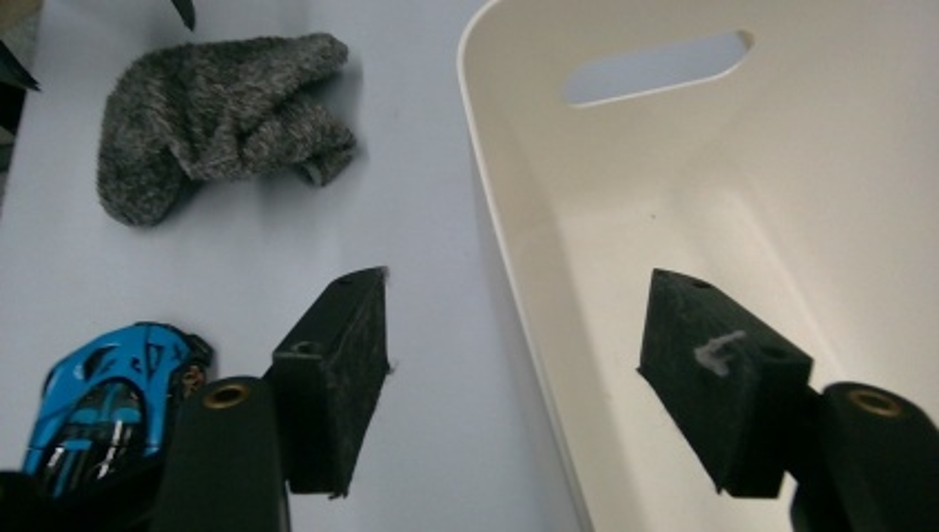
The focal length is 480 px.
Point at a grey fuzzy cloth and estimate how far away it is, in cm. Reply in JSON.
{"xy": [213, 114], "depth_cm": 25.1}
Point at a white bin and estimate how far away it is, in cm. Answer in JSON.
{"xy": [747, 180], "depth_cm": 27.1}
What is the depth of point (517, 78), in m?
0.199
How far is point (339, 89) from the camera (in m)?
0.334
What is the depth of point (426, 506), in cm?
22.8
